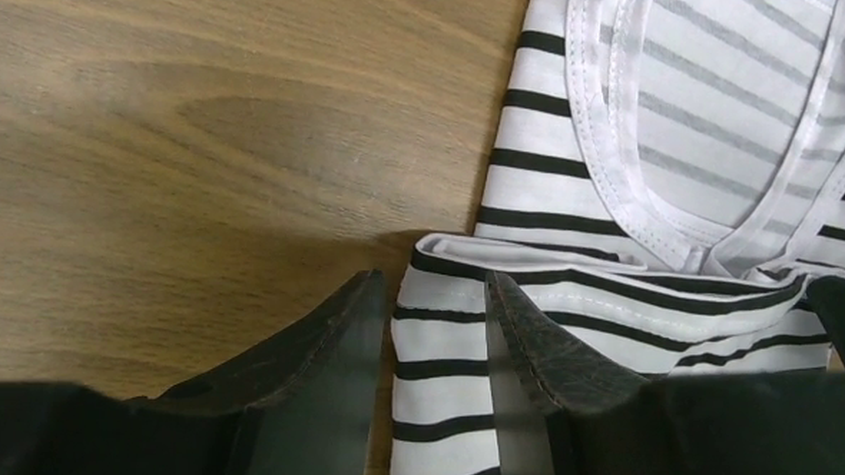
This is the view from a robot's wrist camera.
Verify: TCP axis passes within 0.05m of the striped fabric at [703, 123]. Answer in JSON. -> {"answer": false}
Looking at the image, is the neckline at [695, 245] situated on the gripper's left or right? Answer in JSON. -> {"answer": "right"}
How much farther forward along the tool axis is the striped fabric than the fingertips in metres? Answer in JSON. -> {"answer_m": 0.086}
